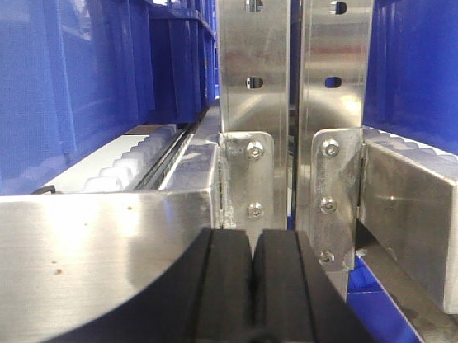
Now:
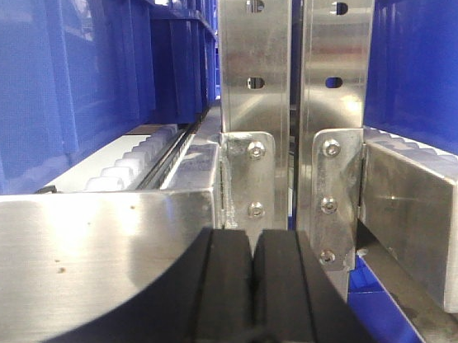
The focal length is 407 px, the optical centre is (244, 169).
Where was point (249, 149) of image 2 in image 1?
[248, 149]
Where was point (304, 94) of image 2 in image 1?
[304, 94]
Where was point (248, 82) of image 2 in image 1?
[247, 82]
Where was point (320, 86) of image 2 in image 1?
[319, 85]
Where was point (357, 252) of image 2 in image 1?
[357, 253]
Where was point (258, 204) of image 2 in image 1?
[257, 205]
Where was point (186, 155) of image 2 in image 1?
[185, 155]
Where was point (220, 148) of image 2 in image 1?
[219, 148]
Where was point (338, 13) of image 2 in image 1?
[338, 13]
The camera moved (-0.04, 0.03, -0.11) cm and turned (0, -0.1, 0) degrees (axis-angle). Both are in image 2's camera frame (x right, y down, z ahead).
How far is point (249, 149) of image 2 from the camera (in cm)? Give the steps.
In image 1: (248, 149)
Lens distortion: small
Corrected for the turn = (248, 149) rotated by (0, 0.1, 0) degrees = (249, 149)
Disparity in x = 249 - 249 = 0 px, too small to triangulate
Depth by eye ≈ 29.0 cm
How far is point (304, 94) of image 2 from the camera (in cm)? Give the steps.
In image 1: (304, 94)
Lens distortion: small
Corrected for the turn = (304, 94) rotated by (0, 0.1, 0) degrees = (305, 94)
Disparity in x = 305 - 304 = 1 px, too small to triangulate
Depth by eye ≈ 28.5 cm
